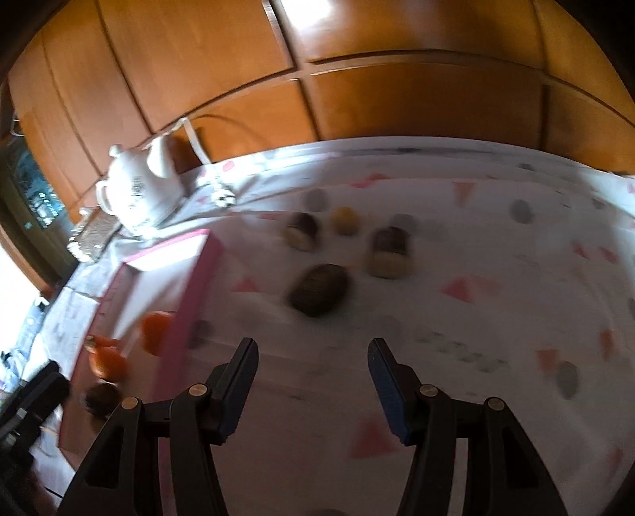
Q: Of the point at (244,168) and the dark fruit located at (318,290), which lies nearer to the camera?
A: The dark fruit located at (318,290).
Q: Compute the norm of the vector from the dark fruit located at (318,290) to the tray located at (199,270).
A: Approximately 12.8 cm.
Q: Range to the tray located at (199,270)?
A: Approximately 22.2 cm.
